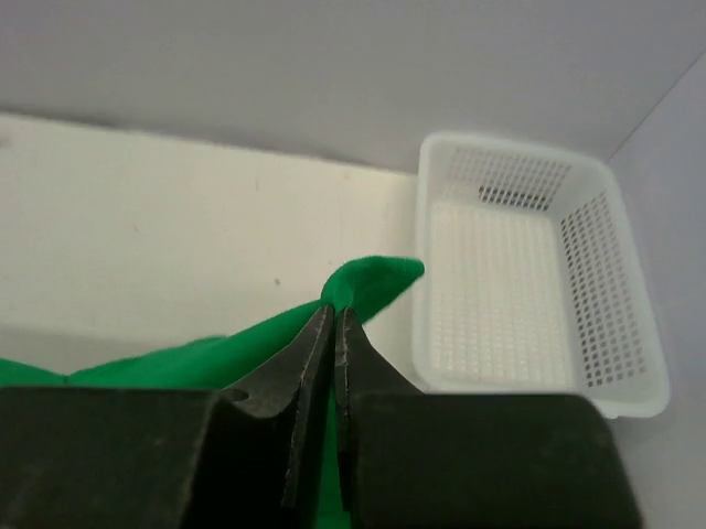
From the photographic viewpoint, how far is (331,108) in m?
0.596

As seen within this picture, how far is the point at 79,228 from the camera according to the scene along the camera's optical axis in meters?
0.570

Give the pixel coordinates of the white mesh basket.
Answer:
[519,391]

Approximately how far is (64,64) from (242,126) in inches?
9.52

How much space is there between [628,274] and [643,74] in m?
0.235

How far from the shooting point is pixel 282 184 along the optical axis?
639 mm

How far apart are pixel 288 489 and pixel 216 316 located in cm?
49.6

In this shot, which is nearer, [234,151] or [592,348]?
[592,348]

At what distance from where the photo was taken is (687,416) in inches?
16.76

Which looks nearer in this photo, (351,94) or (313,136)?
(351,94)

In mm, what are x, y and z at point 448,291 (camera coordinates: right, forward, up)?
(126, 574, -27)

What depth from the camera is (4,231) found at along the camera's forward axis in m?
0.558

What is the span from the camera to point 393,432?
33 mm

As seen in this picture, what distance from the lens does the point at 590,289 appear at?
552 millimetres

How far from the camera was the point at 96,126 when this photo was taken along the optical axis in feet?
2.171

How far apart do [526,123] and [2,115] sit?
775 mm

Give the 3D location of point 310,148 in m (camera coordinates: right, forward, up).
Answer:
(-0.066, 0.665, 0.189)

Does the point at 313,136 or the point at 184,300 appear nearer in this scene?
the point at 184,300
